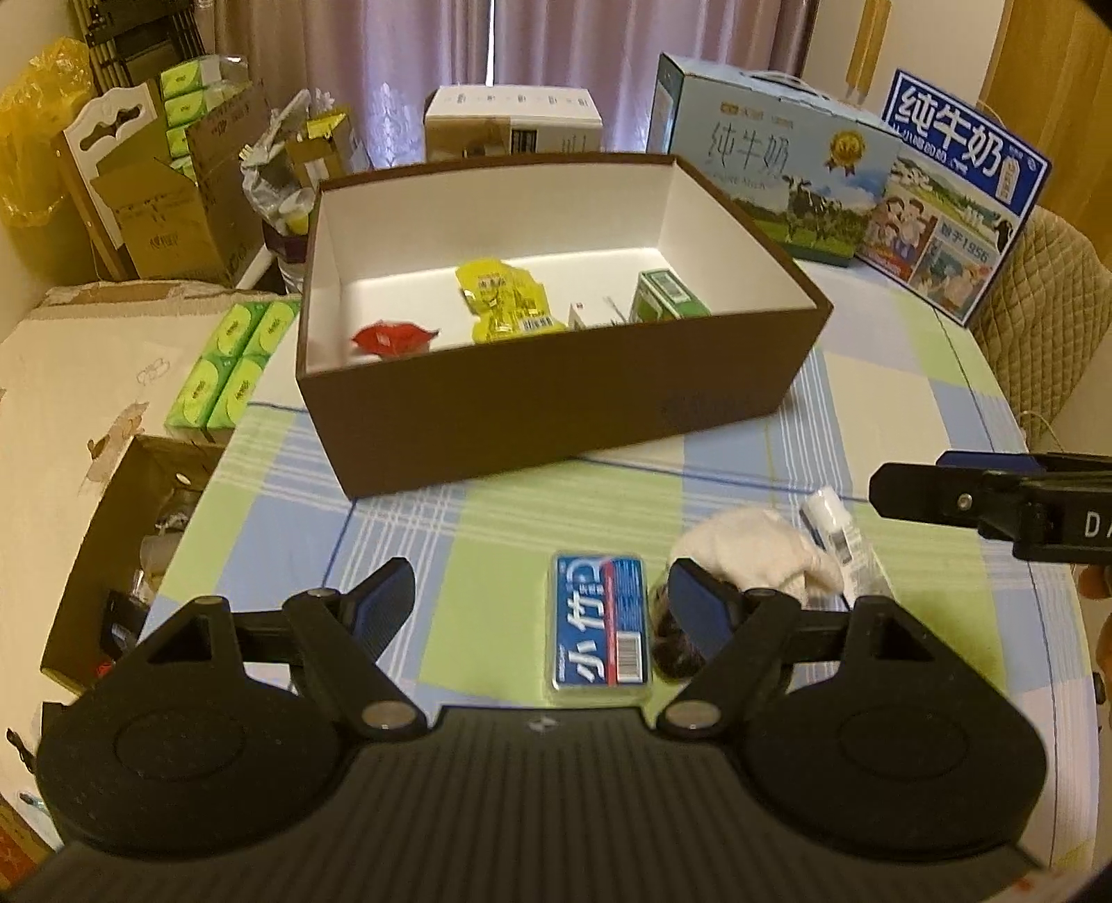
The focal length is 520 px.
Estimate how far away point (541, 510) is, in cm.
33.9
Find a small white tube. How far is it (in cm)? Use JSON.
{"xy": [835, 532], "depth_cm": 31.4}
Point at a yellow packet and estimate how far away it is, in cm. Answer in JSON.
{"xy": [502, 301], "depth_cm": 43.1}
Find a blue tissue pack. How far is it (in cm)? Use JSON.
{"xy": [602, 631], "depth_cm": 25.8}
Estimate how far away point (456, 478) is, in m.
0.345
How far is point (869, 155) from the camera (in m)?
0.430
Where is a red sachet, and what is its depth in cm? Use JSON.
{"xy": [390, 339], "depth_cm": 38.8}
